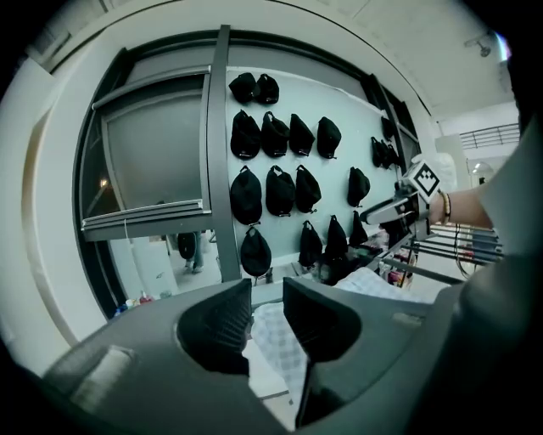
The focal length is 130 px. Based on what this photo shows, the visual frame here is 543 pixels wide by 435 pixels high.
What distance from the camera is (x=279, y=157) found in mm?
663

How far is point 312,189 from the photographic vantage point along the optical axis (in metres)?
0.632

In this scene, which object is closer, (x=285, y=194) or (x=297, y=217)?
(x=285, y=194)

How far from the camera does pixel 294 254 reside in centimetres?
71.2

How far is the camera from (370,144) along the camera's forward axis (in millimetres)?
854

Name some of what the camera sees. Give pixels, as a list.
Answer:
- checked cloth [284,348]

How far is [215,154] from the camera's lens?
0.469 m

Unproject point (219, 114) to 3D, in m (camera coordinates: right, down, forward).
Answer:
(-0.219, -0.441, 0.459)

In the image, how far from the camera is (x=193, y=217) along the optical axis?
0.489 meters

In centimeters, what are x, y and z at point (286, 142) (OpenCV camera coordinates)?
(8.9, -37.3, 60.9)

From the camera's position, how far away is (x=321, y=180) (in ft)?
2.413

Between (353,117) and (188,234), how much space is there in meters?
1.462

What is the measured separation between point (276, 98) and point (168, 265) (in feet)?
3.960

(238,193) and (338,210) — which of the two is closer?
(238,193)

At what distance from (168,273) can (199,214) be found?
551 mm

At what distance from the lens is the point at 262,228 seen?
66.0 centimetres

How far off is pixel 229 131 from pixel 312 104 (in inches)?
24.08

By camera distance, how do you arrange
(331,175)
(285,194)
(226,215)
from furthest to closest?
1. (331,175)
2. (285,194)
3. (226,215)
